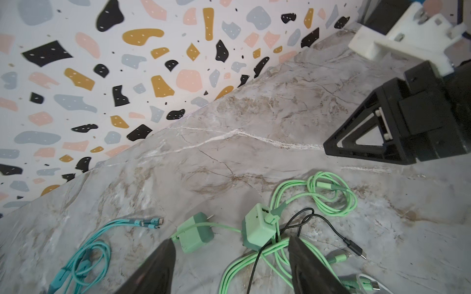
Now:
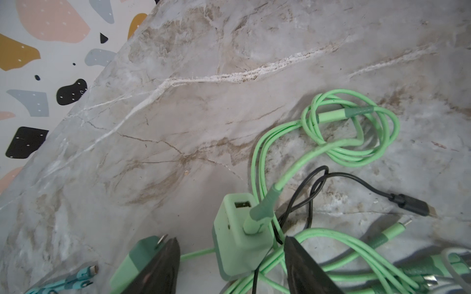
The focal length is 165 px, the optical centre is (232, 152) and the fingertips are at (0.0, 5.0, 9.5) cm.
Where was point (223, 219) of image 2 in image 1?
[254, 213]
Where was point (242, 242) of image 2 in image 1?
[263, 225]
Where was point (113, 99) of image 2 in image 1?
[200, 128]
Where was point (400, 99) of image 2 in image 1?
[365, 190]
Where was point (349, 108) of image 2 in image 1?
[335, 185]
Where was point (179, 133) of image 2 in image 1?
[235, 162]
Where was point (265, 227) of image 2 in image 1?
[275, 222]
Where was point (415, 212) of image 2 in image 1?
[354, 251]
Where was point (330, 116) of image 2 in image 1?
[322, 185]
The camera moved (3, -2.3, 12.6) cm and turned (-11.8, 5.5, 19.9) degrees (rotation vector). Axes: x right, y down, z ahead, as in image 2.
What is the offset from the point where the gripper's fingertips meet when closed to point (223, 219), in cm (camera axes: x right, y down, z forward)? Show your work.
Same point in image 1: (254, 213)
Lens distortion: small
With the camera's turn undone = (254, 213) rotated by (11.8, -5.5, -19.9) degrees = (250, 169)
Parallax in y = 169 - 219 = -50 px
Pixels from centre = 169 - 152 = 17 px
Depth = (focal length · move down - pixels from centre · move ahead) / parallax = (165 · (-2.3) - 17 · 12.6) / (-50) = (-379.5 - 214.2) / (-50) = -593.7 / (-50) = 11.9 cm
Right of the camera ≈ -0.6 cm
Down from the camera ≈ 4.5 cm
From the fingertips = (right, down, depth) - fingertips = (-0.6, 4.5, 11.9) - (0.0, 5.0, 9.5) = (-0.6, -0.5, 2.4) cm
Is that point where the fingertips would close? no
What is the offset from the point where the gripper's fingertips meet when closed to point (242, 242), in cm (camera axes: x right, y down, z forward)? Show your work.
Same point in image 1: (263, 225)
Lens distortion: small
With the camera's turn undone = (263, 225) rotated by (11.8, -5.5, -19.9) degrees = (261, 176)
Parallax in y = 176 - 242 = -66 px
Pixels from centre = 176 - 152 = 24 px
Depth = (focal length · move down - pixels from centre · move ahead) / parallax = (165 · (-2.3) - 24 · 12.6) / (-66) = (-379.5 - 302.4) / (-66) = -681.9 / (-66) = 10.3 cm
Right of the camera ≈ 0.6 cm
Down from the camera ≈ 5.2 cm
From the fingertips = (right, down, depth) - fingertips = (0.6, 5.2, 10.3) - (0.0, 5.0, 9.5) = (0.6, 0.2, 0.8) cm
Is that point where the fingertips would close? maybe
